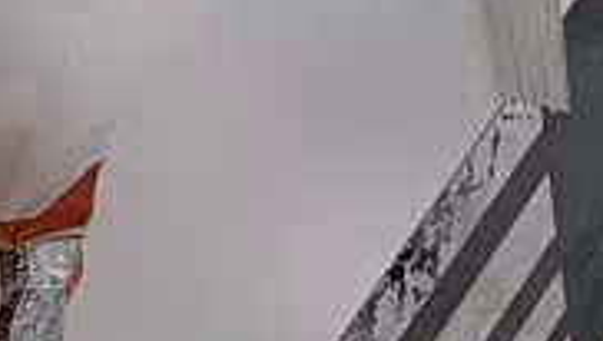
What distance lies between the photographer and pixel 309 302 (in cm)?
45.9

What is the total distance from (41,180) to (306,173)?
0.569 ft

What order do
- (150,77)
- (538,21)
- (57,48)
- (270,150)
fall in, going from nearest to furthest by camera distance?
(57,48), (150,77), (270,150), (538,21)

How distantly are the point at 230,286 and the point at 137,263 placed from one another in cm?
7.6

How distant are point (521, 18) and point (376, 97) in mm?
130

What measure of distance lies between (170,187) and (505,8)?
0.278 m

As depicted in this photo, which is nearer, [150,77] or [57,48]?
[57,48]

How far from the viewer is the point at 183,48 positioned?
296 mm

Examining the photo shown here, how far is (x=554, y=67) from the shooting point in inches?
20.64

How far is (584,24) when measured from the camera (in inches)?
114.69

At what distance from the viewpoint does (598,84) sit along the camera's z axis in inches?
130.42

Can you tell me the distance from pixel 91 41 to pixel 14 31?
0.108 ft

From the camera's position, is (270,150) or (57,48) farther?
(270,150)

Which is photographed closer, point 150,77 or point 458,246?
point 150,77

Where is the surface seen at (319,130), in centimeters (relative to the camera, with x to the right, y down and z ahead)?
(0.8, -2.2, 39.8)

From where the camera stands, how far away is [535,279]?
3733 mm

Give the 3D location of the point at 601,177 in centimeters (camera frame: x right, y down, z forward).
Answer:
(145.3, 2.8, 390.7)

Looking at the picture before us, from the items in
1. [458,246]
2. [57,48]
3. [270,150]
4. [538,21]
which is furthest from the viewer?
[458,246]

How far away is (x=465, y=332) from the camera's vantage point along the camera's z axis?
10.649 ft

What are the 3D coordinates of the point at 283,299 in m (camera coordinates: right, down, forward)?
(-0.013, 0.076, 0.435)

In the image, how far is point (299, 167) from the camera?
396 mm

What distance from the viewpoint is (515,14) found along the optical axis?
493 millimetres

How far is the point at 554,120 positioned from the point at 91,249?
2983 mm
